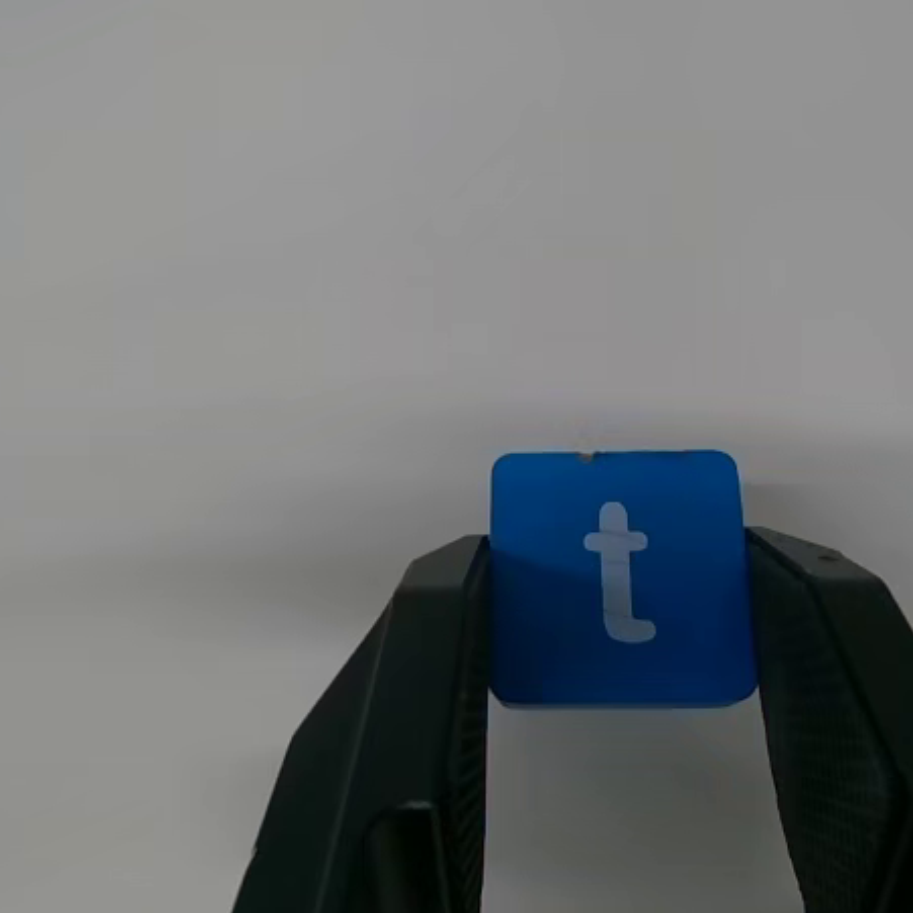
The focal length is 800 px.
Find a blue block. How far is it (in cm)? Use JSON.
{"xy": [616, 575], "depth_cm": 9.4}
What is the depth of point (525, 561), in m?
0.10
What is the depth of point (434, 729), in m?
0.06
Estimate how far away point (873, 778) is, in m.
0.06
